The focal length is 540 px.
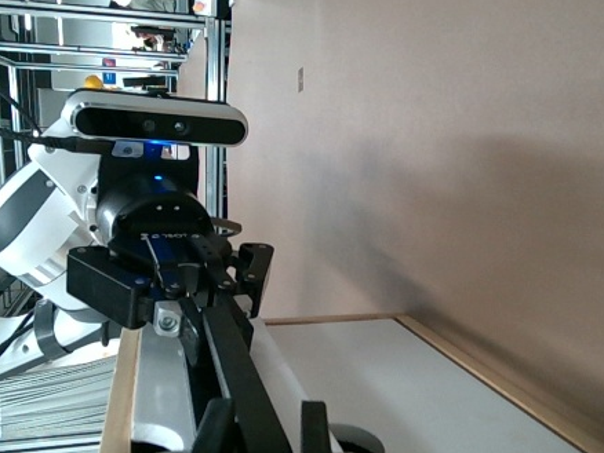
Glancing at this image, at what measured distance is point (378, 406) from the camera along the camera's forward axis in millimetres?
229

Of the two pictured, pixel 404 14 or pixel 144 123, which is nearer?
pixel 144 123

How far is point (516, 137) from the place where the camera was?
0.866 ft

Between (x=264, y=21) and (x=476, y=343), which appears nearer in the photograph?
(x=476, y=343)

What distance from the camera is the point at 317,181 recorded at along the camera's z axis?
60.0 centimetres

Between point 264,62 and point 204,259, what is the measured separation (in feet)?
2.275

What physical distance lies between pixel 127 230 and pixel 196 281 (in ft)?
0.178

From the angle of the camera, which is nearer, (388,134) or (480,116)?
(480,116)

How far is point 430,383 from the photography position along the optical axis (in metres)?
0.258

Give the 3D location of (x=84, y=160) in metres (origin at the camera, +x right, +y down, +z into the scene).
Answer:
(-0.135, -0.041, 0.334)

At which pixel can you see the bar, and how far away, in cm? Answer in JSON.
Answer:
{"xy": [228, 347], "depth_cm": 19.2}

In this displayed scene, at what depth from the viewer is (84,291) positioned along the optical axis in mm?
282

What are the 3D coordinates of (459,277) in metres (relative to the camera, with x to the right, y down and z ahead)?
(0.092, 0.030, 0.310)

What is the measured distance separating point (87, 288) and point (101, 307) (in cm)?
1.4

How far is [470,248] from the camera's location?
30.0 cm

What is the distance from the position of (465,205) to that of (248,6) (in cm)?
91.3

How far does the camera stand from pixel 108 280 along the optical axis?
0.886 ft

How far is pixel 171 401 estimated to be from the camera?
0.211 m
